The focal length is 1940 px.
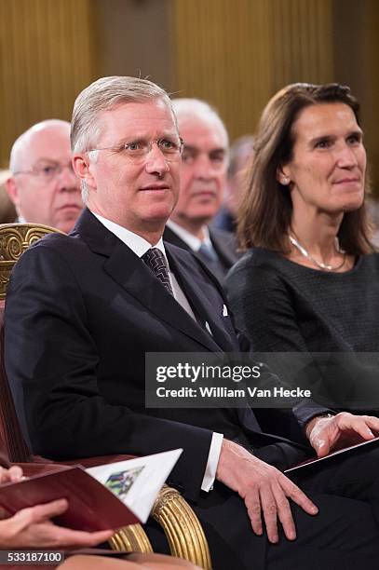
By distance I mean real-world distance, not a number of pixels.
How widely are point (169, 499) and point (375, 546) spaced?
0.72 metres

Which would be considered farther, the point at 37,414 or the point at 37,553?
the point at 37,414

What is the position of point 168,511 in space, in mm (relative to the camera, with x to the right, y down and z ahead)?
(-45, 480, 4113)

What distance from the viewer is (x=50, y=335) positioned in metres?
4.30

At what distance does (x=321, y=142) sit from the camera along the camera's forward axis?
6199 millimetres

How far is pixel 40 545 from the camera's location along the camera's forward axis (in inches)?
137

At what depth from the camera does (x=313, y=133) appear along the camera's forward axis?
6164mm

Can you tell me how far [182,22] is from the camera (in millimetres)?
14820

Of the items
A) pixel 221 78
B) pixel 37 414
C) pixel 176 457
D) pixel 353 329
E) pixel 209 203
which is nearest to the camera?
pixel 176 457

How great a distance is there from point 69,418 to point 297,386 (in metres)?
1.34

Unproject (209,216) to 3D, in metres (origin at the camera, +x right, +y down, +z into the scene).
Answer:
(0.09, -0.30, 8.54)

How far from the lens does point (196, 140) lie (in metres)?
8.54

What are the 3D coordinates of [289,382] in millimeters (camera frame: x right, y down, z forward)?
(282, 275, 5492)

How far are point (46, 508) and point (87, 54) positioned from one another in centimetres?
1098

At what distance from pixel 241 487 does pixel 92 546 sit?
673 millimetres

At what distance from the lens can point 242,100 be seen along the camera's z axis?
15469mm

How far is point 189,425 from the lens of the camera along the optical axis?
4562mm

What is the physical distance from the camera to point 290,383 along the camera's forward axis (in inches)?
216

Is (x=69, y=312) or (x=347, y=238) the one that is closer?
(x=69, y=312)

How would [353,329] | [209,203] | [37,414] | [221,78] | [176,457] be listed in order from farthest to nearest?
[221,78] → [209,203] → [353,329] → [37,414] → [176,457]

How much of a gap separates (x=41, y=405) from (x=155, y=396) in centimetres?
41

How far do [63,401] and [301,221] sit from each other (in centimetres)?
217

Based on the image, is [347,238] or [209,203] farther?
[209,203]
